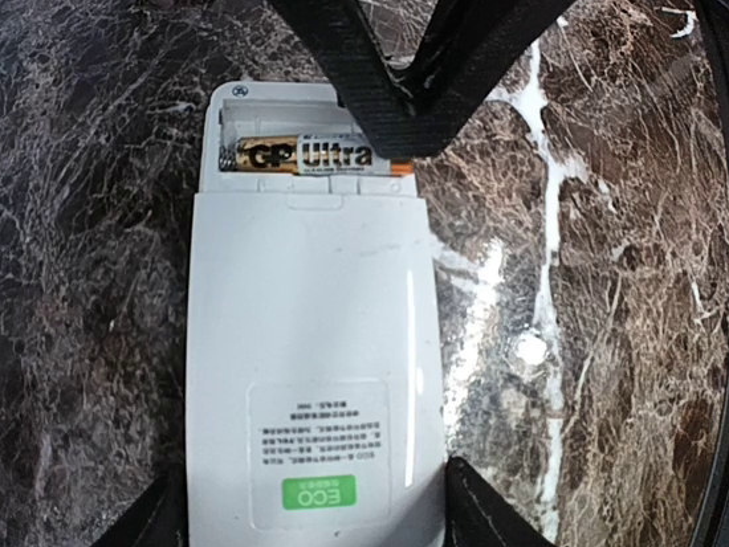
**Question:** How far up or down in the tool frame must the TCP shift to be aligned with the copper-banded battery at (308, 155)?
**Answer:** 0.06 metres up

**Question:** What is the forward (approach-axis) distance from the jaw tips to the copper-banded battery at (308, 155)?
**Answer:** roughly 0.04 metres

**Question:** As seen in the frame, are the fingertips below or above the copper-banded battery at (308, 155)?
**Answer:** below

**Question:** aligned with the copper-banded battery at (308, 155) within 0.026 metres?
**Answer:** no

